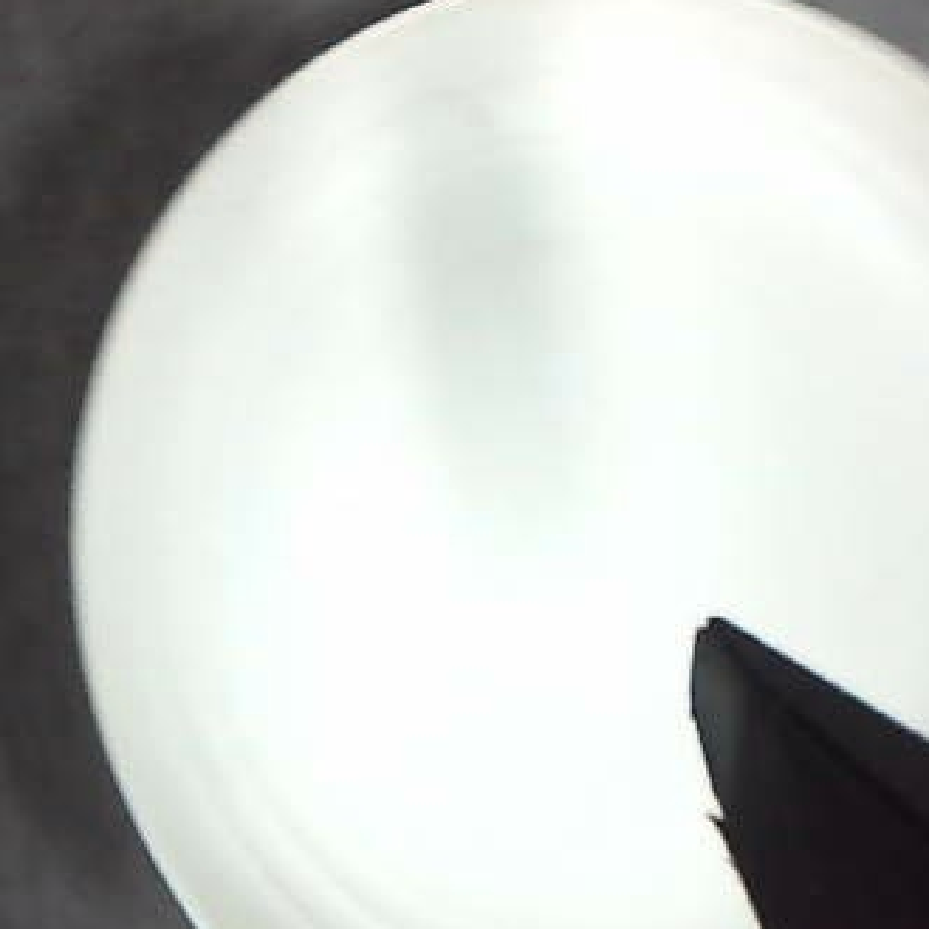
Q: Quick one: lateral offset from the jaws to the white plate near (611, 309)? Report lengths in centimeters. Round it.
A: It comes to 6 centimeters to the right.
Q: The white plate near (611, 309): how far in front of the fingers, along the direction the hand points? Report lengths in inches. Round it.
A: Roughly 5 inches.
